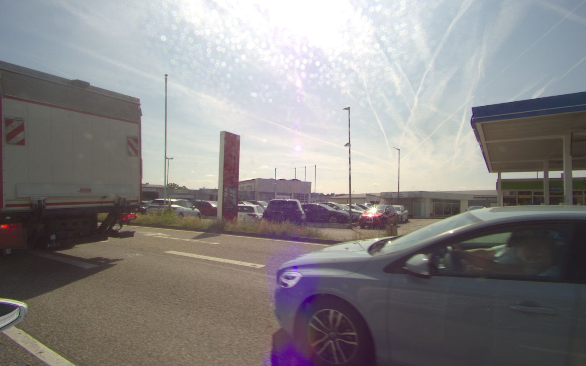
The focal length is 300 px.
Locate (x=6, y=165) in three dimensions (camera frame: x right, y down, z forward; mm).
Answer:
(-4445, -347, 4637)

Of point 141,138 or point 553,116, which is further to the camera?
point 553,116

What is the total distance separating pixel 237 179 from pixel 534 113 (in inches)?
504

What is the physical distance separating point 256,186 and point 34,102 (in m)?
62.7

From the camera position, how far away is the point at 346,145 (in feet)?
70.4

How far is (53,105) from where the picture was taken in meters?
5.66

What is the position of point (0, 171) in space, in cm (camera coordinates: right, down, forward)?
(-465, -26, 476)

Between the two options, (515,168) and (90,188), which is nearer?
(90,188)

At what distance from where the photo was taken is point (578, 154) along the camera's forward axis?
19789mm

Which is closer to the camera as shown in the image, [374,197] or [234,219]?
[234,219]

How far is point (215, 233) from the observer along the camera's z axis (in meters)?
11.5

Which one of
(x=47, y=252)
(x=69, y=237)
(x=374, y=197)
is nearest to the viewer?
(x=69, y=237)

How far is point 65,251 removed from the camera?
757 cm

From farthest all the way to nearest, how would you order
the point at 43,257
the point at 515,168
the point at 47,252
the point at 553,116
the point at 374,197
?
the point at 374,197
the point at 515,168
the point at 553,116
the point at 47,252
the point at 43,257

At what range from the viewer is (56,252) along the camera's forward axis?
7415 millimetres

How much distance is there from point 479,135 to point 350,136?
814 cm

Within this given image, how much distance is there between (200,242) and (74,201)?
3.81 metres

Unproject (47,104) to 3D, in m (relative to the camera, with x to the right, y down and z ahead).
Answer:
(-4.59, -1.52, 5.58)

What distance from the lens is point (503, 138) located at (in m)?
16.0

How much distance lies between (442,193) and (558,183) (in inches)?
557

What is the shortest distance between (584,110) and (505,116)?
7.82 feet

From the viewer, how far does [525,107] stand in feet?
39.8

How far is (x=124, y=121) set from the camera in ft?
22.5
